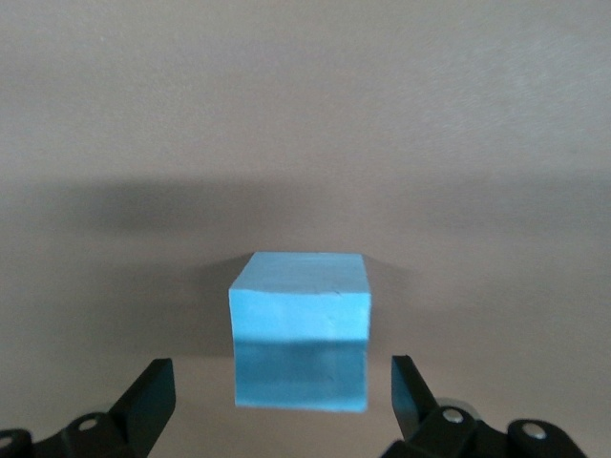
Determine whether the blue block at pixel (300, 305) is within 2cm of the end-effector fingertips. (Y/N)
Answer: N
